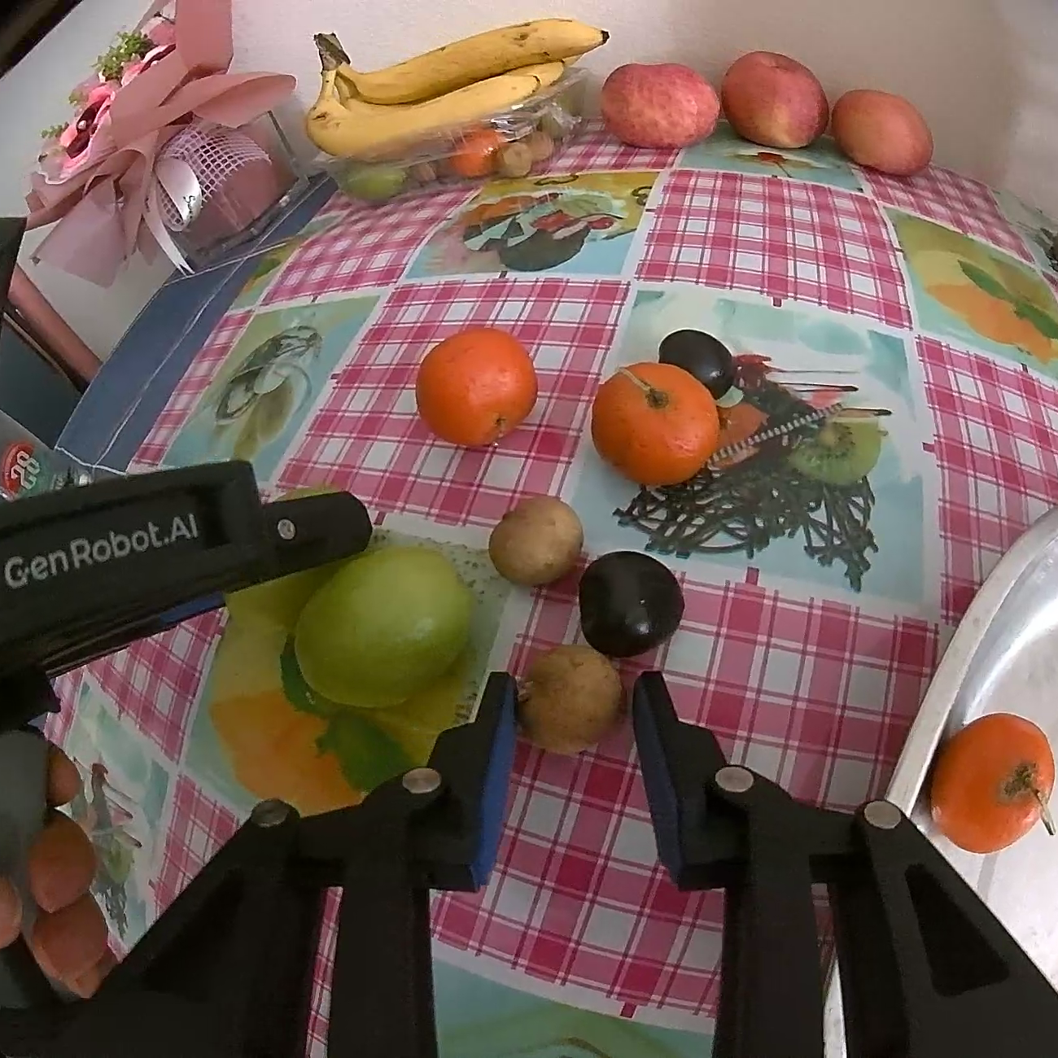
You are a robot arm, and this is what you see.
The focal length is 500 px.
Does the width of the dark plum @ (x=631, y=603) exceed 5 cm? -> No
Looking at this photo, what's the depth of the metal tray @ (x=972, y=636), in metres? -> Around 0.086 m.
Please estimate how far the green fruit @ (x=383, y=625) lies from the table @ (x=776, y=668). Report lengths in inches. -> Around 4.0 in, point to point.
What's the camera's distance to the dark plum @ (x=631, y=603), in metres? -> Estimated at 0.119 m.
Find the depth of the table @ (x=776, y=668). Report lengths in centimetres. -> Roughly 12.4 cm from the viewpoint.
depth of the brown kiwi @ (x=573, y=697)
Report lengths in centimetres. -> The camera is 11.0 cm from the brown kiwi @ (x=573, y=697).
